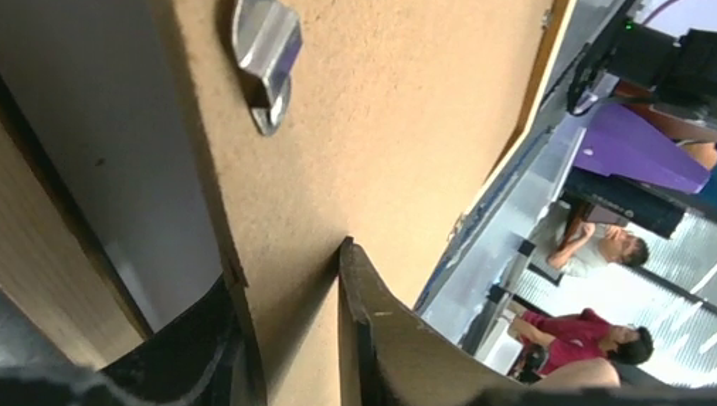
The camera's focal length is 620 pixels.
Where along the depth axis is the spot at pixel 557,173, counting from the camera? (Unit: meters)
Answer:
Roughly 1.034 meters.
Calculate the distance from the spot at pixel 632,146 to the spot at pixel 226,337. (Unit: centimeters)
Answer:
About 109.8 centimeters, straight-line.
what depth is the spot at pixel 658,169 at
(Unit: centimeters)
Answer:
It's 107.6 centimeters away.
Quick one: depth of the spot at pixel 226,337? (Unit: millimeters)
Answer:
It's about 89 millimeters away.
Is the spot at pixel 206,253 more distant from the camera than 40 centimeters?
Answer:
nope
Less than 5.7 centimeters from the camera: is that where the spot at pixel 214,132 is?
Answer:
nope
